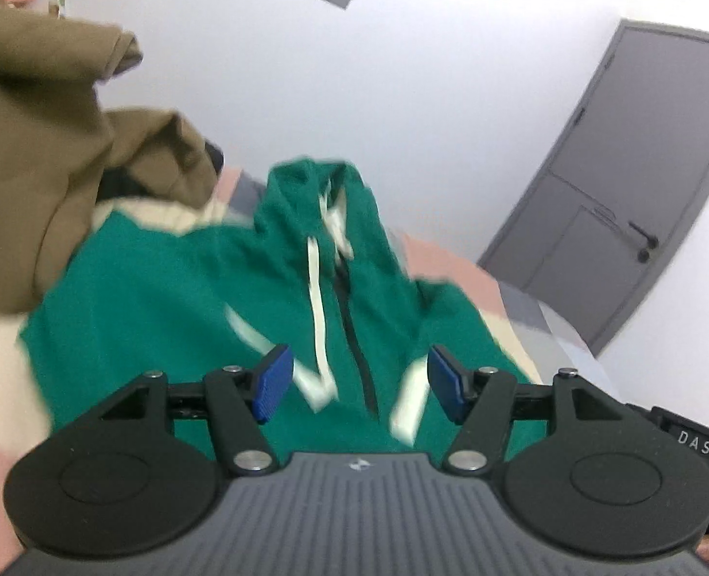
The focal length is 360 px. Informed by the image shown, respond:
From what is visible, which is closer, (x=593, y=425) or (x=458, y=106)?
(x=593, y=425)

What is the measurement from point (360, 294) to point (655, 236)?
150.6 cm

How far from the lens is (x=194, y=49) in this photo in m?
1.28

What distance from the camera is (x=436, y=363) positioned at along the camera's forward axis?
0.419 feet

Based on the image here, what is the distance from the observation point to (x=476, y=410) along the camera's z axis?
7.9cm

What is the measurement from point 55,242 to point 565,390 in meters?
0.37

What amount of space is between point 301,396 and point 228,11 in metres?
1.68

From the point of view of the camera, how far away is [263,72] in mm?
1422

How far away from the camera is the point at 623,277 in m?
1.33

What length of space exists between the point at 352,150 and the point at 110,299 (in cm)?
166.5

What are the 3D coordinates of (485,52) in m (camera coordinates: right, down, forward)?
(0.671, -1.201, 1.508)

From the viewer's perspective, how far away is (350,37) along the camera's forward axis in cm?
139.1

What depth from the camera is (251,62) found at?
138.1 cm

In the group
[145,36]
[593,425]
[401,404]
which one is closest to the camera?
[593,425]

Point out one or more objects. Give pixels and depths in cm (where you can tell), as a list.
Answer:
- grey door [629, 181]: 136.5 cm
- green hoodie [168, 303]: 26.5 cm
- brown garment [31, 157]
- bed [464, 264]

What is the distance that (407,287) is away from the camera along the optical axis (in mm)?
539

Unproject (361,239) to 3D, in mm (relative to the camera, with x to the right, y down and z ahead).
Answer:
(10, -71, 534)

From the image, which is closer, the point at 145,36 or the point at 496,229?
the point at 145,36
